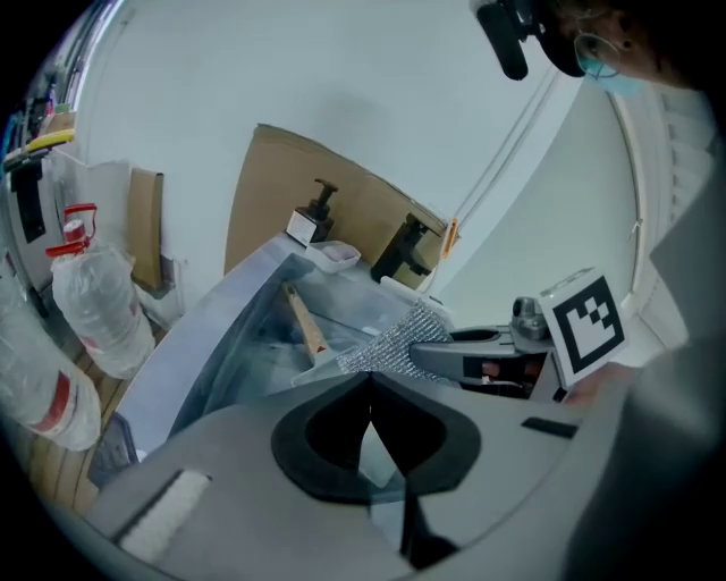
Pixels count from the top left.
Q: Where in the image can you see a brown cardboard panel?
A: 278,194
